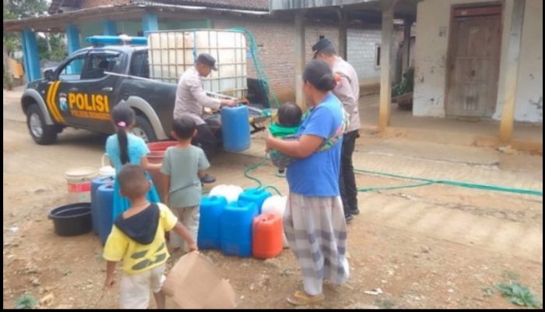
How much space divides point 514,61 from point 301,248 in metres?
6.46

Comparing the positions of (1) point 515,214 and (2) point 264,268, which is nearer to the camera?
(2) point 264,268

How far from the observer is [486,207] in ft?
16.3

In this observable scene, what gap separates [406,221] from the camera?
15.1 ft

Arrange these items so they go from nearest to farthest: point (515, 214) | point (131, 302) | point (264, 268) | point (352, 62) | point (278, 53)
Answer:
point (131, 302) < point (264, 268) < point (515, 214) < point (278, 53) < point (352, 62)

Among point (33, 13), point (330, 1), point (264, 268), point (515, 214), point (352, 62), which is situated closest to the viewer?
point (264, 268)

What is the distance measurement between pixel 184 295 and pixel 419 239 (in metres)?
2.42

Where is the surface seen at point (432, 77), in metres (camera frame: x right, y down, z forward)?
(3.65, -1.78, 10.12)

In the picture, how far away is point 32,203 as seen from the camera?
17.8ft

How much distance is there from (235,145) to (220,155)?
1857 mm

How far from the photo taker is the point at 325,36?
17.4m

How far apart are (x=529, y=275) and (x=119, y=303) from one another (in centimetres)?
308

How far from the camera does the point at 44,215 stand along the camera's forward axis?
5.04 m

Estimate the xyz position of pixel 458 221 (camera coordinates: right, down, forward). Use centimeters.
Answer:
(191, 68, 456)

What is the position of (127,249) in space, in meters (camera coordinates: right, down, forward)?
(-0.85, 0.55, 2.59)

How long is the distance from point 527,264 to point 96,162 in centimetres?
627

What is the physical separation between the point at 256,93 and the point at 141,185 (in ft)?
16.5

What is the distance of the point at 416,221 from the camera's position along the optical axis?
458 cm

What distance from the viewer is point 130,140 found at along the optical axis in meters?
3.59

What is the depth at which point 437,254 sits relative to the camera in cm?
381

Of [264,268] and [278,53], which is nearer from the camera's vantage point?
[264,268]

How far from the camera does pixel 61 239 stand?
4348 millimetres

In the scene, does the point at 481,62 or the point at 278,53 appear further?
the point at 278,53
